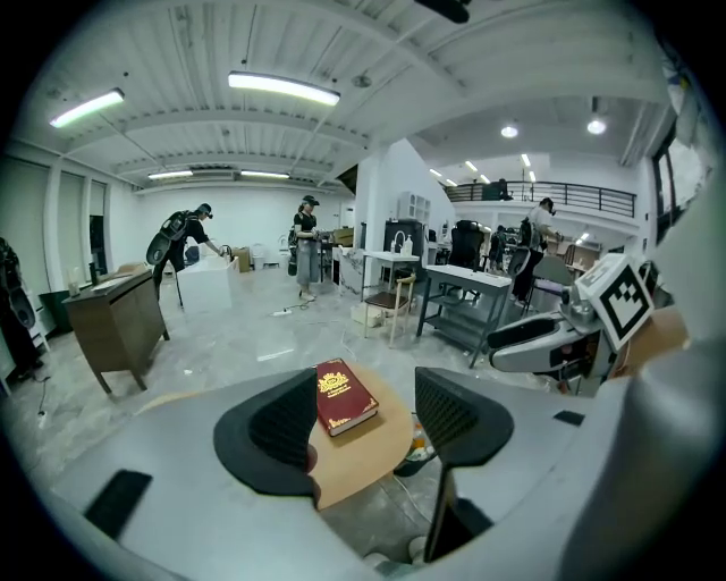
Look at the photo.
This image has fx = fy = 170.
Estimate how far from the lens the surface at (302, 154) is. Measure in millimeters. ~3240 mm
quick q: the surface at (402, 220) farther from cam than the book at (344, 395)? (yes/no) Yes
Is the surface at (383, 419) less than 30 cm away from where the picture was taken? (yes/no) No
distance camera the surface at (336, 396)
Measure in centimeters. ~50.0 cm
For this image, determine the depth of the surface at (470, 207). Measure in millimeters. ~5928 mm
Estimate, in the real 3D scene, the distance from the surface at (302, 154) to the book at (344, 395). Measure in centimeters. ~461.8 cm
